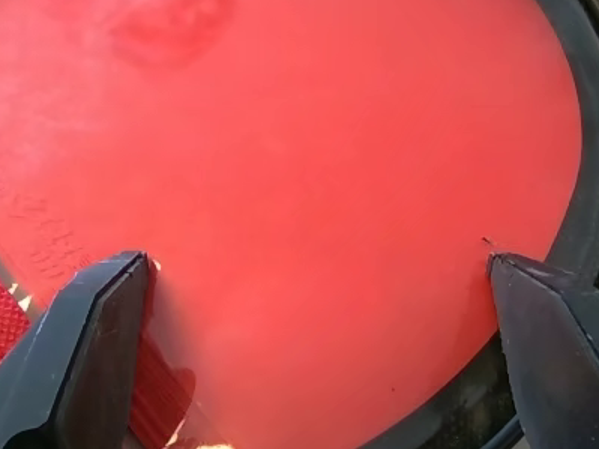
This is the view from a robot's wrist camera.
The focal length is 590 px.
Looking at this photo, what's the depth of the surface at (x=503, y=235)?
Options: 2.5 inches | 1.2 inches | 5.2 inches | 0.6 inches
5.2 inches
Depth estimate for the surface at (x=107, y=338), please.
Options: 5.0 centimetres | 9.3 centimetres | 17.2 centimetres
9.3 centimetres
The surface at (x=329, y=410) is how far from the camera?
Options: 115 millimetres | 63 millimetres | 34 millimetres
115 millimetres
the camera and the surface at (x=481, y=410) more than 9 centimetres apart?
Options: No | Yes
Yes
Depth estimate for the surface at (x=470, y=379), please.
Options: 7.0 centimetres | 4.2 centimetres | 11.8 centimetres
11.8 centimetres
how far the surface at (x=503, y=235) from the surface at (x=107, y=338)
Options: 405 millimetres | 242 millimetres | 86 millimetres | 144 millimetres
86 millimetres
